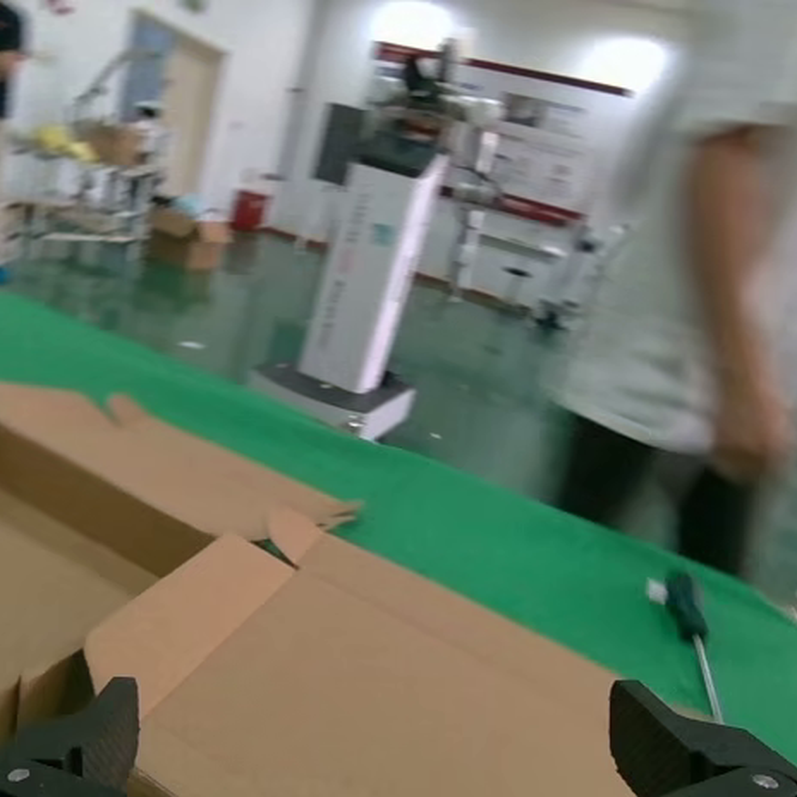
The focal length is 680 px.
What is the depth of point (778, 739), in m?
0.491
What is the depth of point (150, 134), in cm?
541.2
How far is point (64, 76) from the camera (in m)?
5.336
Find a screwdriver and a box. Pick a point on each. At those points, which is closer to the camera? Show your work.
Screwdriver: at (684, 596), depth: about 61.6 cm
Box: at (184, 241), depth: about 558.2 cm
Compare the depths: 61.6 < 558.2
Closer to the camera: screwdriver
